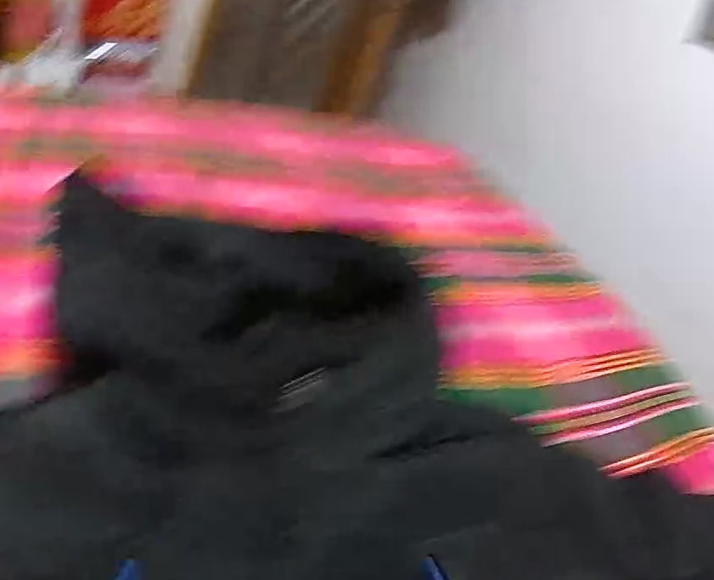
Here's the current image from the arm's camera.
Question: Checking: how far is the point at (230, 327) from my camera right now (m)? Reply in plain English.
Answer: From the lens, the point at (230, 327) is about 0.325 m away.

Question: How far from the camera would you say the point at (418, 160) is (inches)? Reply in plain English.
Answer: The camera is separated from the point at (418, 160) by 42.9 in.

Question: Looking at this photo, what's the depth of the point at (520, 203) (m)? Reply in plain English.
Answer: The distance from the camera to the point at (520, 203) is 1.826 m.

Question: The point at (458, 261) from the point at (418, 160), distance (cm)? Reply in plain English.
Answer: The vector from the point at (458, 261) to the point at (418, 160) has a length of 43.4 cm.

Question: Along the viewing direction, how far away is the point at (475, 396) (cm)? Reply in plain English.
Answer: Seen from the camera, the point at (475, 396) lies at a depth of 48.8 cm.

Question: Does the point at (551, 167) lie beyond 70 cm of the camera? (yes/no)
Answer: yes

